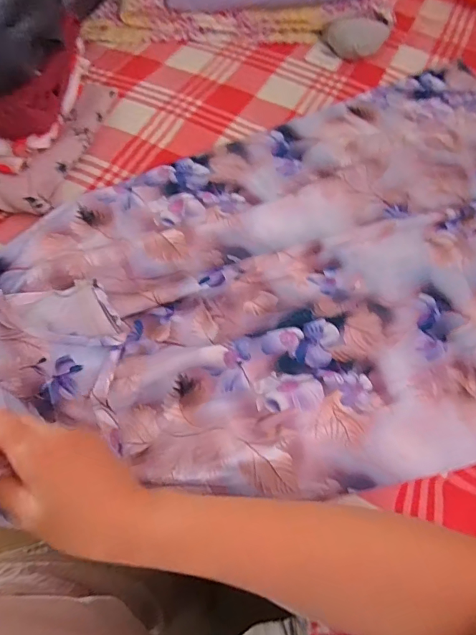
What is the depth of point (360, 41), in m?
0.658
